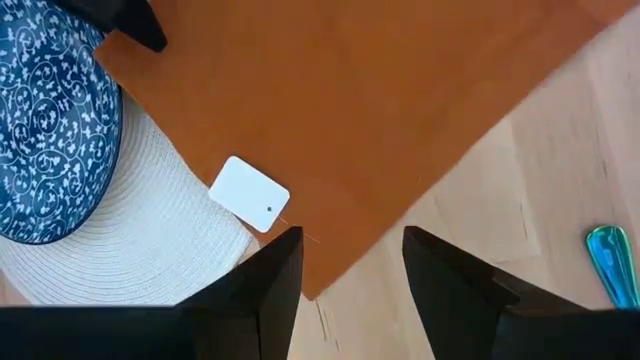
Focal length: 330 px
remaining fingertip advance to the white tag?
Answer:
11.3 cm
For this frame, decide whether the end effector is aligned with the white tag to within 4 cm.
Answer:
No
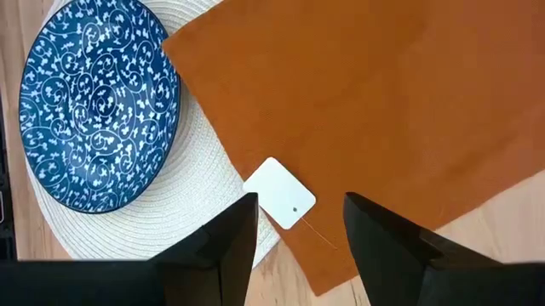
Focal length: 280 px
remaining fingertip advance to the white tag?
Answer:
9.4 cm
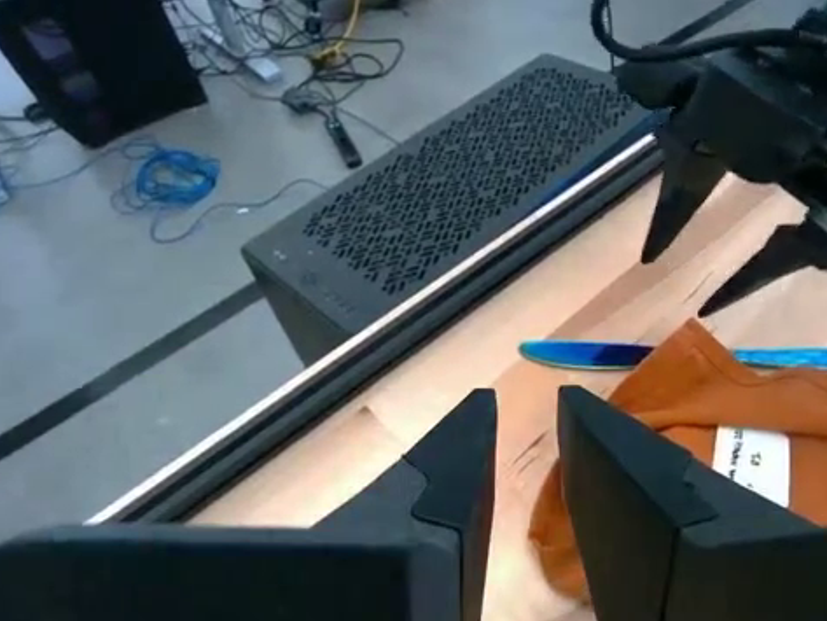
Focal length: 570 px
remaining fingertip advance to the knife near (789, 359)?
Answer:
22.4 cm
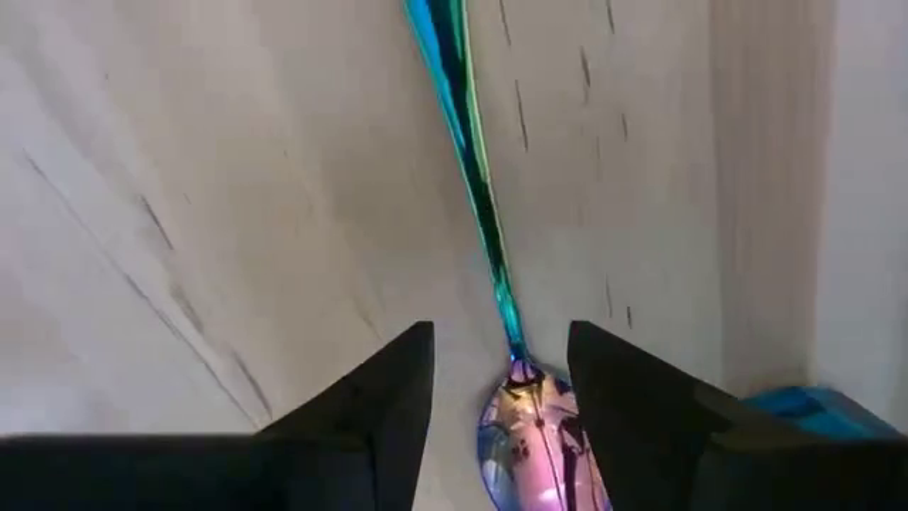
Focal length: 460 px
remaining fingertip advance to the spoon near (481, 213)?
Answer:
2.3 cm
